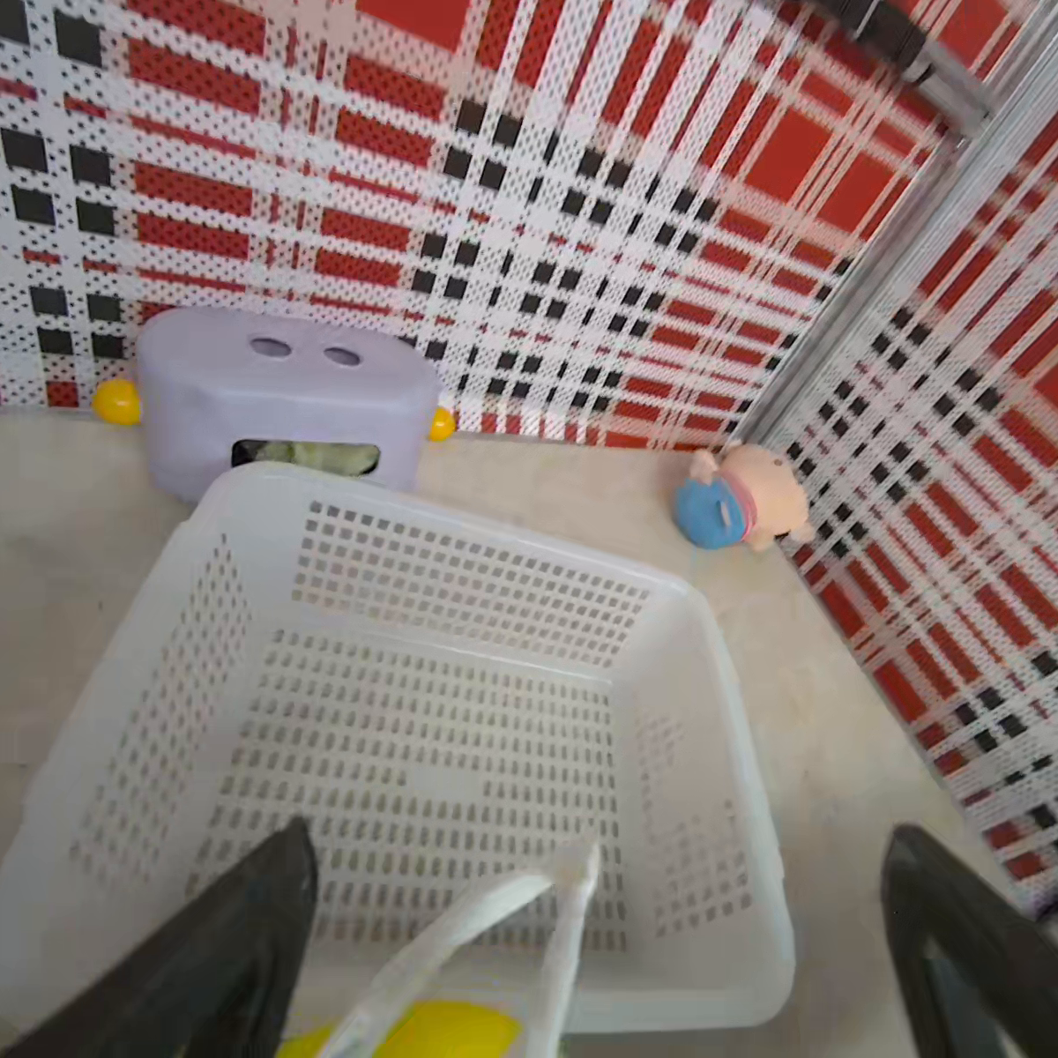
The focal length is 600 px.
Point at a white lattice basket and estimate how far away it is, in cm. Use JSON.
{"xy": [375, 663], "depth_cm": 43.2}
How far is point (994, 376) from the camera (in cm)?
63.8
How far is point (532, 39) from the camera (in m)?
0.42
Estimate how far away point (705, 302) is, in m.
0.69
